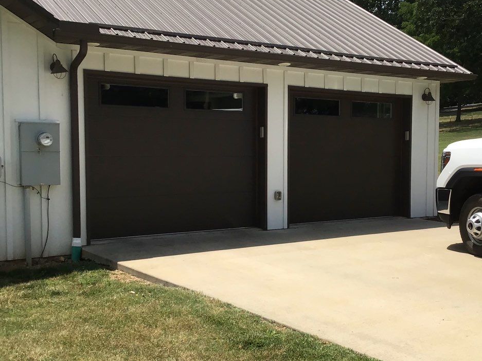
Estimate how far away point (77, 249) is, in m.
7.625
